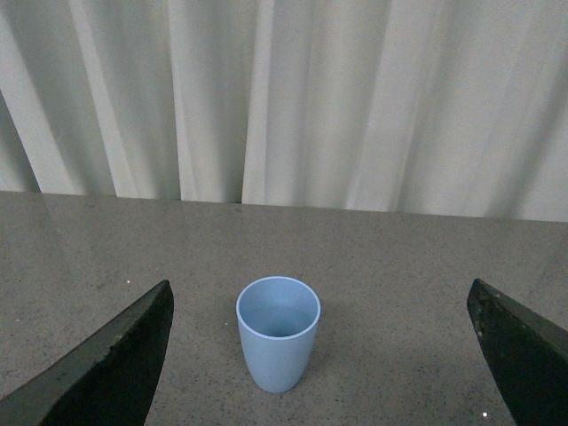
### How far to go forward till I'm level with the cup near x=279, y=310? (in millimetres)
208

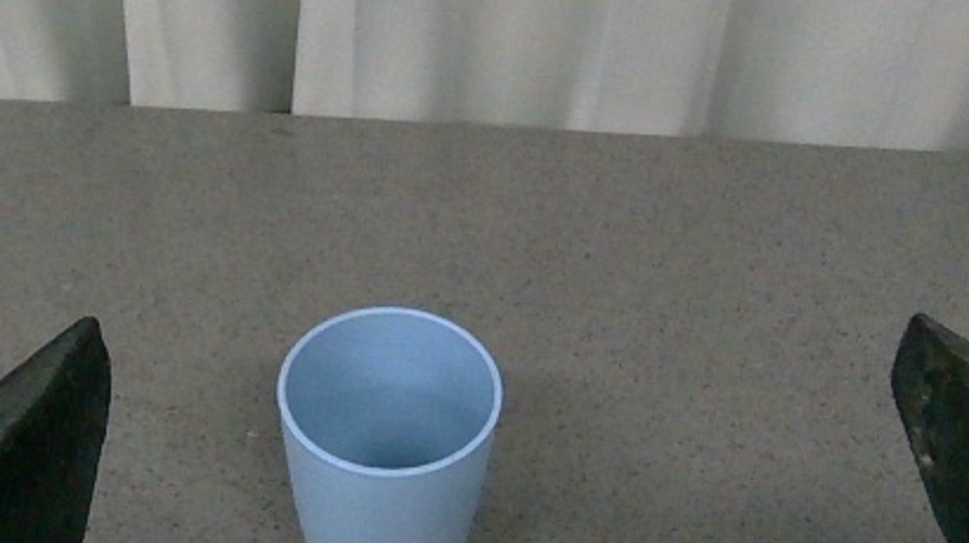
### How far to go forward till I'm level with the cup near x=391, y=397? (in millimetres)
208

